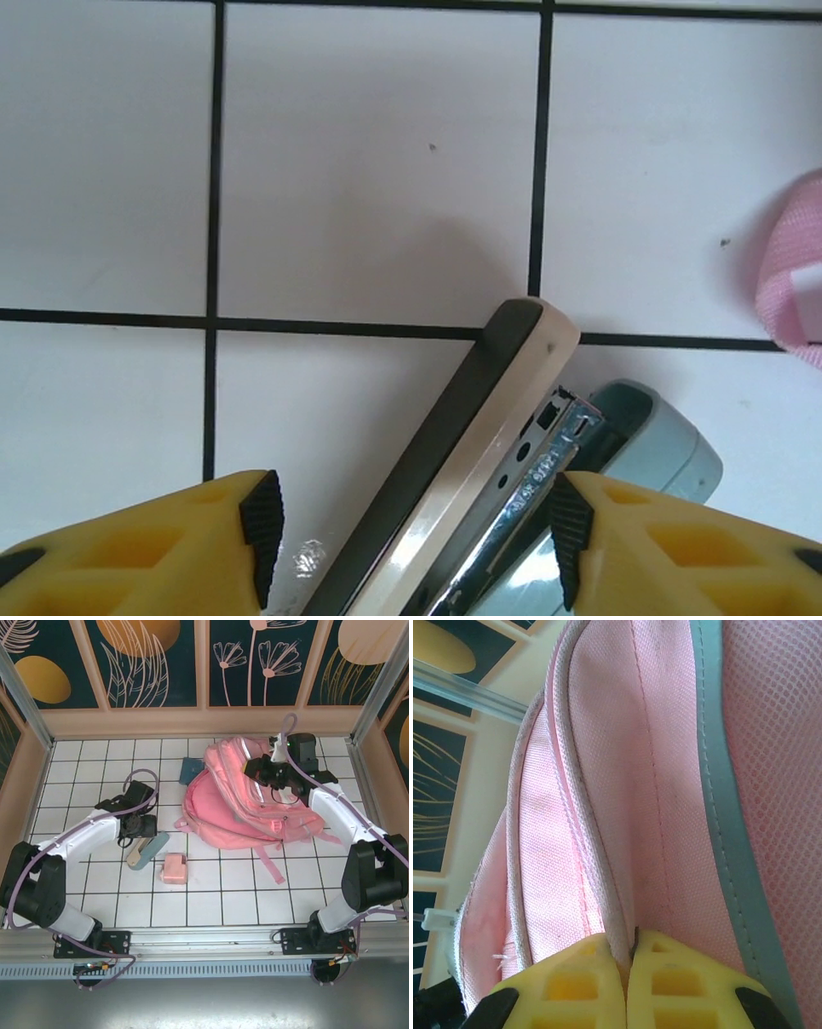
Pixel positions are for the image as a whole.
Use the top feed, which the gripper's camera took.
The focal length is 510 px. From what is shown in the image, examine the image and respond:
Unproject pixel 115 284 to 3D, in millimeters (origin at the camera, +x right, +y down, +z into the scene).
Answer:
(-92, -8, 158)

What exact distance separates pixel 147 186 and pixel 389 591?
0.443 feet

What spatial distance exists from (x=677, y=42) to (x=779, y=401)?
0.377 feet

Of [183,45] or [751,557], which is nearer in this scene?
[751,557]

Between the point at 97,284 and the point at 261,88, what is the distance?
80 millimetres

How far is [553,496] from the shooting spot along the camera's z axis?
0.302 ft

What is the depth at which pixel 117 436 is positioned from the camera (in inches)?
6.28

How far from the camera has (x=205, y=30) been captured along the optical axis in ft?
0.505

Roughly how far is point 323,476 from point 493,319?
0.237 ft

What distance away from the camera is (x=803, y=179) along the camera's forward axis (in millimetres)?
154

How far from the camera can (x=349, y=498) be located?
0.524 ft

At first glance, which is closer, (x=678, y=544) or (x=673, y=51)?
(x=678, y=544)

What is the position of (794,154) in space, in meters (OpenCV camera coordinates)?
(0.118, -0.048, 0.153)

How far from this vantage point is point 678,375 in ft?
0.514

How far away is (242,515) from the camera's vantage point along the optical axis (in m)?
0.075

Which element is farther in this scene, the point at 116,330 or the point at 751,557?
the point at 116,330

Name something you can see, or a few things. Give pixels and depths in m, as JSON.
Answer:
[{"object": "pink strap", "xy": [785, 276], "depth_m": 0.155}]

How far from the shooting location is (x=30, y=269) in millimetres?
158
